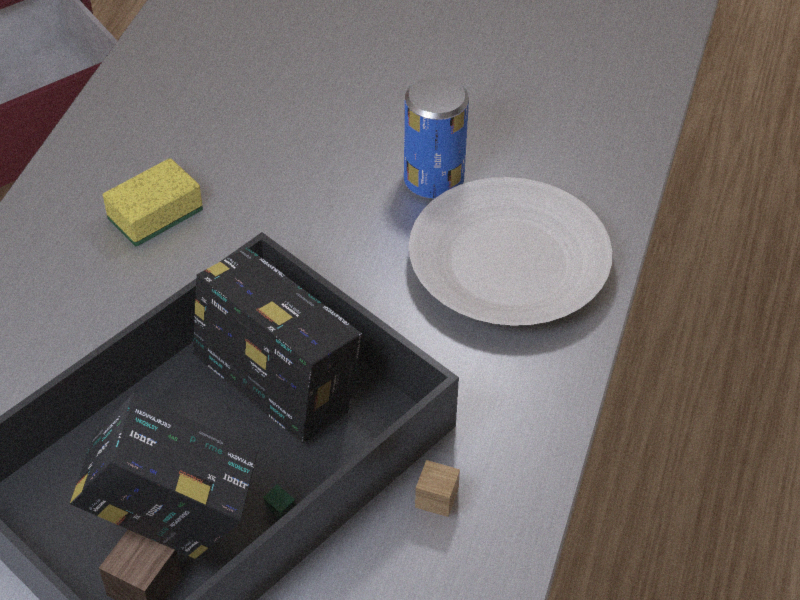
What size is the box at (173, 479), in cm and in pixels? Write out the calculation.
Physical size ≈ 14.3 cm
Opposite edges: (90, 443), (242, 509)
Apparent size = √((242 - 90)² + (509 - 443)²) = 166 px
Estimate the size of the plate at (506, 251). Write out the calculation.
Physical size ≈ 20.6 cm
Opposite edges: (409, 251), (611, 251)
Apparent size = 611 - 409 = 202 px
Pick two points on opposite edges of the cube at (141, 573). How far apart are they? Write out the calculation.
Physical size ≈ 6.4 cm
Opposite edges: (106, 558), (173, 587)
Apparent size = √((173 - 106)² + (587 - 558)²) = 73 px
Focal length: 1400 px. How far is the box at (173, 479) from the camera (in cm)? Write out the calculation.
Depth = focal length × physical size / apparent size = 1400 × 14.3 / 166 = 120.6 cm
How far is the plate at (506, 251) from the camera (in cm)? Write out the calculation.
Depth = focal length × physical size / apparent size = 1400 × 20.6 / 202 = 142.8 cm
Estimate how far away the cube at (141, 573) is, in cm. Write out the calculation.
Depth = focal length × physical size / apparent size = 1400 × 6.4 / 73 = 122.7 cm
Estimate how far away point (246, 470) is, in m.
1.144
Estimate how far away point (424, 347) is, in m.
1.375
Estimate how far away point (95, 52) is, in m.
2.309
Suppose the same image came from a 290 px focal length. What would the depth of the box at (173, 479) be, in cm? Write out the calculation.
Depth = focal length × physical size / apparent size = 290 × 14.3 / 166 = 25.0 cm
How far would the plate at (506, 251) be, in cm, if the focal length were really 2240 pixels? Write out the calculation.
Depth = focal length × physical size / apparent size = 2240 × 20.6 / 202 = 228.4 cm
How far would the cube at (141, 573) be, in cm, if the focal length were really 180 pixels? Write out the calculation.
Depth = focal length × physical size / apparent size = 180 × 6.4 / 73 = 15.8 cm
